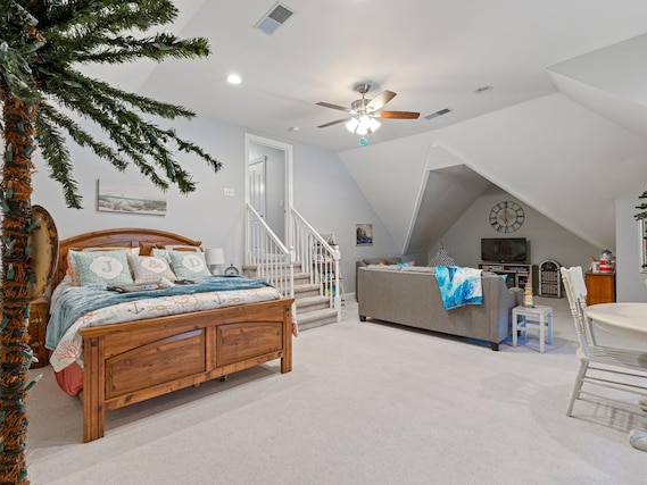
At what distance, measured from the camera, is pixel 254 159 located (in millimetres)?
7128

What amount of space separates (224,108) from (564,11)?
12.5ft

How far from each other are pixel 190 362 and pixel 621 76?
179 inches

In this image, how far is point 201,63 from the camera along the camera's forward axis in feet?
11.5

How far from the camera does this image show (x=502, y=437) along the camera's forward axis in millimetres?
2158

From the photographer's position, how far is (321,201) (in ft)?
22.4

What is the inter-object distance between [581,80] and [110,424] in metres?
5.03

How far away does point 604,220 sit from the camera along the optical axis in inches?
223

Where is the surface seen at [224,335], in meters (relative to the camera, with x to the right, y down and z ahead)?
(-0.81, 0.76, 2.80)

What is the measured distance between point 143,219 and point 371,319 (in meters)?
3.53

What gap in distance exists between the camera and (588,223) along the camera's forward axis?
5888mm

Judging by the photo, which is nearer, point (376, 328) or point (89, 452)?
point (89, 452)

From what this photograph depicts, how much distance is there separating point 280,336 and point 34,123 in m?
2.85

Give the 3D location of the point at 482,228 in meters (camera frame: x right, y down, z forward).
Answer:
(4.10, -0.35, 8.95)

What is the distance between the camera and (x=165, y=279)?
3.67 meters

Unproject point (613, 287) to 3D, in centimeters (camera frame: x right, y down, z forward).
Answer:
(463, 73, 556)

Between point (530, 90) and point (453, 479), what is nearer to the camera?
point (453, 479)

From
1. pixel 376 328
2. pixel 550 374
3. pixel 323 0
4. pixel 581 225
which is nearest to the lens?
pixel 323 0

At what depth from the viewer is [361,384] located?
9.61 ft

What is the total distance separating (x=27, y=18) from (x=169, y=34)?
19 centimetres

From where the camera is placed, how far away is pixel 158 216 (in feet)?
15.2

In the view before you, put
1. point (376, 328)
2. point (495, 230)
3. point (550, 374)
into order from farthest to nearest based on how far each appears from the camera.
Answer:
1. point (495, 230)
2. point (376, 328)
3. point (550, 374)

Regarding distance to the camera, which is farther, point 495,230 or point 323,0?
point 495,230
